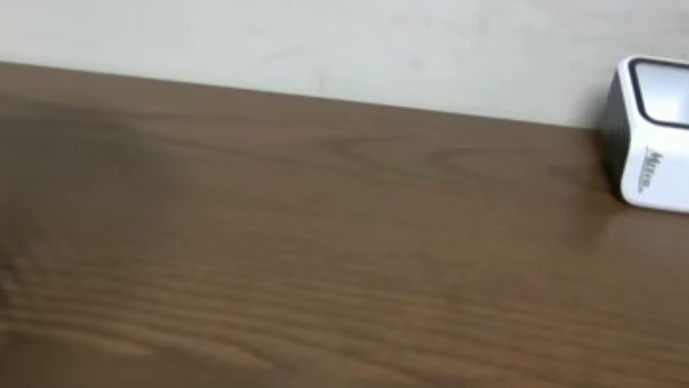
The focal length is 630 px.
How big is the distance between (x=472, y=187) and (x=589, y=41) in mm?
197

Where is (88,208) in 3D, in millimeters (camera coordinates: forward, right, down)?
(422, -166, 10)

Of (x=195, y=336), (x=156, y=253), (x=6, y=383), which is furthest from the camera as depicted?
(x=156, y=253)

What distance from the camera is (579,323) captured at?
0.356 m

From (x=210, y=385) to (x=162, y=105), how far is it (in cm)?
32.3

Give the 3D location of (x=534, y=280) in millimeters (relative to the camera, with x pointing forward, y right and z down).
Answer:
(387, 120, 54)

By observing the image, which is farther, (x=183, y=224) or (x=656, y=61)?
(x=656, y=61)

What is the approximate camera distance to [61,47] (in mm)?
613

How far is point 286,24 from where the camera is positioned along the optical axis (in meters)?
0.577

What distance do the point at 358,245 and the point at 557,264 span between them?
13.1 cm

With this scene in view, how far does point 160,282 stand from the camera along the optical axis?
0.364 m

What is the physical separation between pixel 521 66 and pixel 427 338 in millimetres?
329

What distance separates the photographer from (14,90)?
0.566m

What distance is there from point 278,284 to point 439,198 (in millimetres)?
150

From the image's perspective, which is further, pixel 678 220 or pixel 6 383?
pixel 678 220

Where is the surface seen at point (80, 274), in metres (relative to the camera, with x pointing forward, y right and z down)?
(0.365, -0.148, 0.046)

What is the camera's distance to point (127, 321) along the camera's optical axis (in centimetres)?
33.7

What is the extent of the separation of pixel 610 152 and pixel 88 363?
422mm

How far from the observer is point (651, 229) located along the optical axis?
44.7 cm

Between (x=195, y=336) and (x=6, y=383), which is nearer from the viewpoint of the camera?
(x=6, y=383)

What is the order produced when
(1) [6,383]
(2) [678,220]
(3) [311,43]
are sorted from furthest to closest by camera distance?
(3) [311,43] > (2) [678,220] > (1) [6,383]

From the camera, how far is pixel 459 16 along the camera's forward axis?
1.830 feet

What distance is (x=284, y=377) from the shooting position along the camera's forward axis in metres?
0.311
